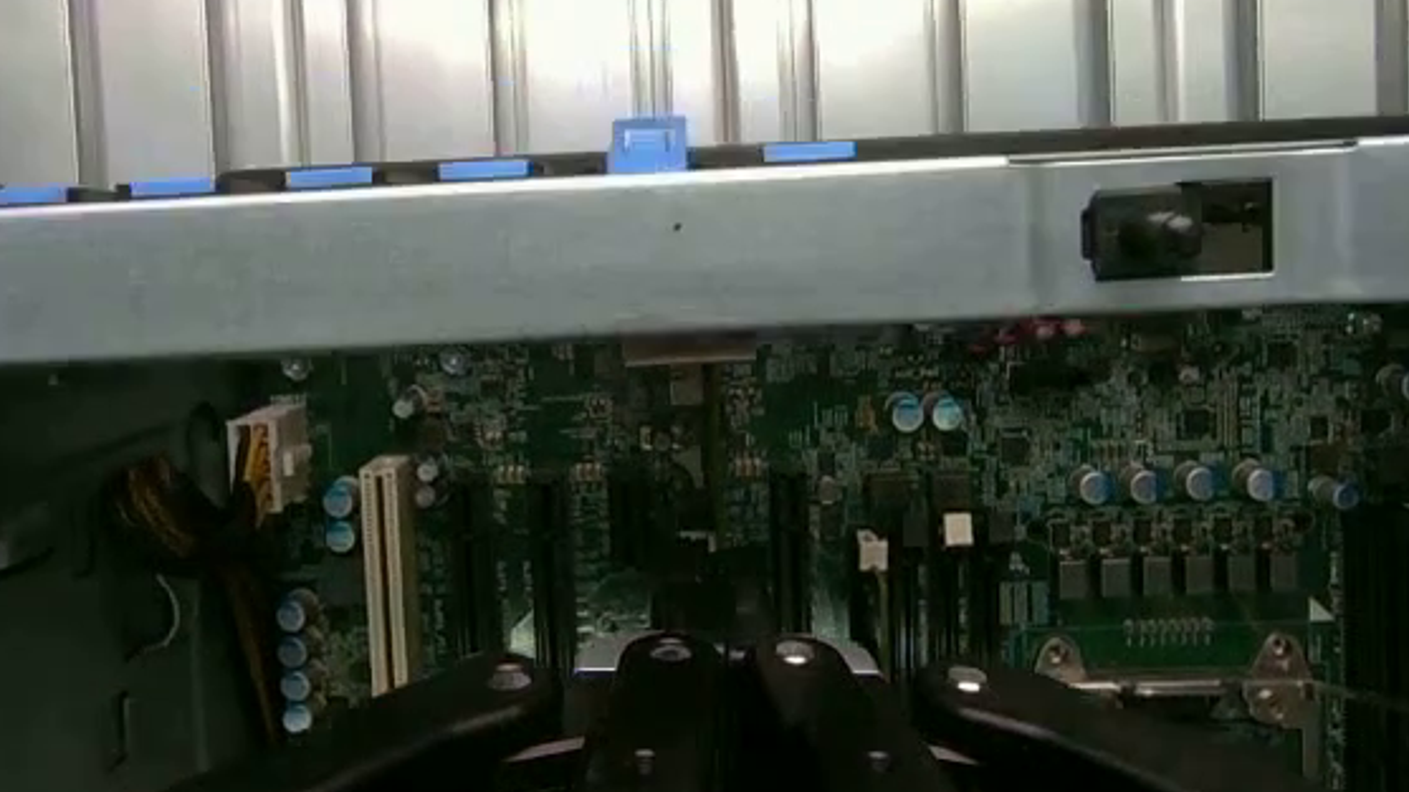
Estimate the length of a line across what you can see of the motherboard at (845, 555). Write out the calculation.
Real size ≈ 27.2 cm
Opposite edges: (278, 566), (1341, 547)
Size in pixels = √((1341 − 278)² + (566 − 547)²) = 1063 px
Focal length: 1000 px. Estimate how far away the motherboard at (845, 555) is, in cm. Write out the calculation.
Depth = focal length × real size / size in pixels = 1000 × 27.2 / 1063 = 25.6 cm
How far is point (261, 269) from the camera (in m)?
0.10
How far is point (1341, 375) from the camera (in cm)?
24.7
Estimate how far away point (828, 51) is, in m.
0.27
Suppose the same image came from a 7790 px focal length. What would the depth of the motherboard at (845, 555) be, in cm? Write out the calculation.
Depth = focal length × real size / size in pixels = 7790 × 27.2 / 1063 = 199.3 cm
